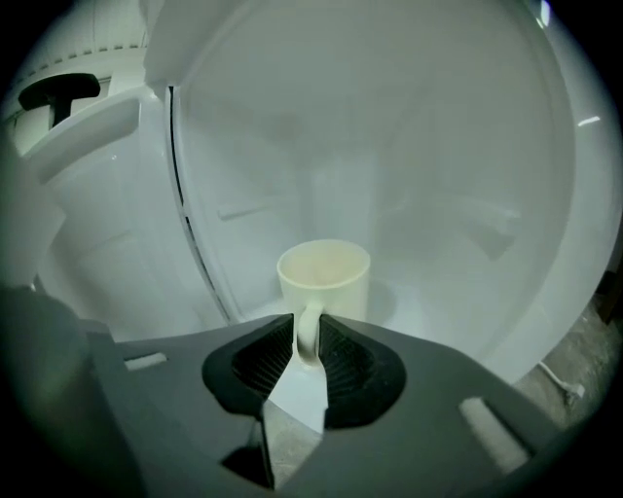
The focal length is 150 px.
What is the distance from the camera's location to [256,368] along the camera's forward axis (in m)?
0.056

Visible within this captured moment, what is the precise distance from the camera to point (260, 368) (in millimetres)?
59
